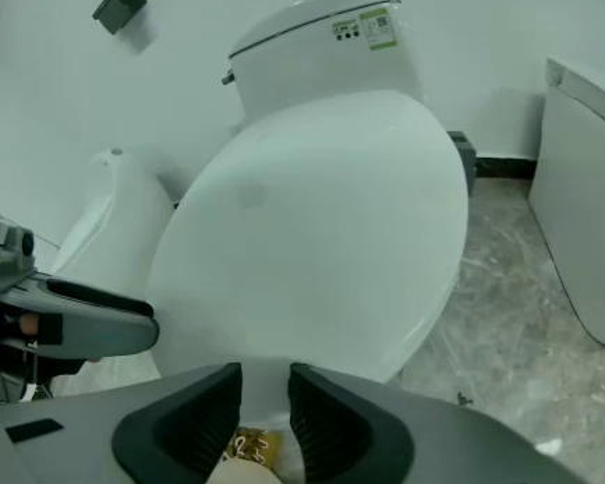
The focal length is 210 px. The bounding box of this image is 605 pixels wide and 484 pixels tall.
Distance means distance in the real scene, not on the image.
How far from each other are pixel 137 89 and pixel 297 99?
874 mm

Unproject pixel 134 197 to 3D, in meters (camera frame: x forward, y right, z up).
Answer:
(0.721, -0.709, 0.205)

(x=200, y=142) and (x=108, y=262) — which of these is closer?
(x=108, y=262)

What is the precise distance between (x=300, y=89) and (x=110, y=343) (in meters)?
0.501

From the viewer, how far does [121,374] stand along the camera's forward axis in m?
0.547

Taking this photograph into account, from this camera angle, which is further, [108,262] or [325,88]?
[108,262]

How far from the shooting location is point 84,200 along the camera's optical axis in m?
1.014

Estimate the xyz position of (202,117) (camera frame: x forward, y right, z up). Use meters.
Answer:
(0.784, -0.415, 0.553)

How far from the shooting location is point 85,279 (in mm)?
572

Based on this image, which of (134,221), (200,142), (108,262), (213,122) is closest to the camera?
(108,262)

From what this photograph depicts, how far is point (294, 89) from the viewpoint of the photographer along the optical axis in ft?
1.294

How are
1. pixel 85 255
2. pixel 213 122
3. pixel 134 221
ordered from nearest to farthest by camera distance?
1. pixel 85 255
2. pixel 134 221
3. pixel 213 122

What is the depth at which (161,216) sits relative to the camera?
2.821 ft

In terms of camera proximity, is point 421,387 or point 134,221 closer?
point 421,387

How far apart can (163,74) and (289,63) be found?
684mm

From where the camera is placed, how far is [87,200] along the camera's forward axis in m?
0.770

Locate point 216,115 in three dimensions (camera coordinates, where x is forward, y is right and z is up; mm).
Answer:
(773, -344, 547)

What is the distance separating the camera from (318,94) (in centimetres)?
38.8

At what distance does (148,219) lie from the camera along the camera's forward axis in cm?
78.5

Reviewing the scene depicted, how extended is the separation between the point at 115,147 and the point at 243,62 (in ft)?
3.796

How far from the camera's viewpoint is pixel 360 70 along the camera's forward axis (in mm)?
341

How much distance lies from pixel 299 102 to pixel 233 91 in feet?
1.553

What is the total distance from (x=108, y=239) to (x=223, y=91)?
74.7cm
